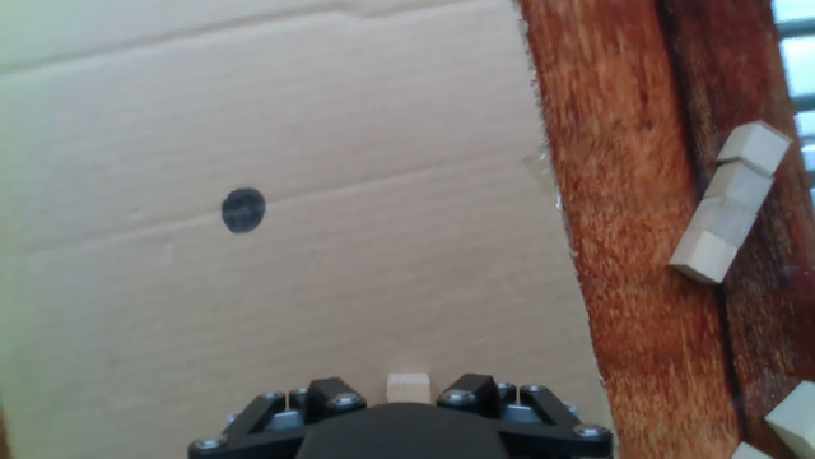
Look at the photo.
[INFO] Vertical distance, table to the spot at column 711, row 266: 2.0 centimetres
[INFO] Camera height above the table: 29.4 centimetres
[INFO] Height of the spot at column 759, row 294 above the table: 0.0 centimetres
